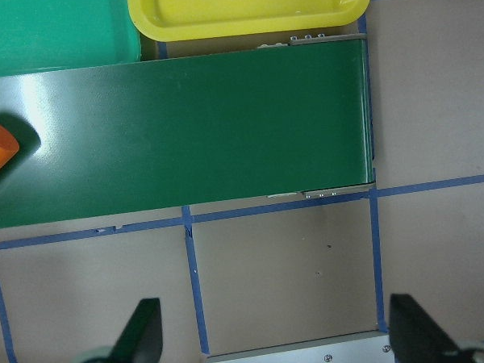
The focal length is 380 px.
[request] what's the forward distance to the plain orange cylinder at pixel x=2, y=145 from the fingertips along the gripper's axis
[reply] 0.191 metres in the pointing direction.
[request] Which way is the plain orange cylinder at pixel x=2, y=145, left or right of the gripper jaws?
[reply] Left!
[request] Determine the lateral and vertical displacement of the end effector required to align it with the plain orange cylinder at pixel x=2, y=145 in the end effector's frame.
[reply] Go 0.236 metres to the left and 0.059 metres up.
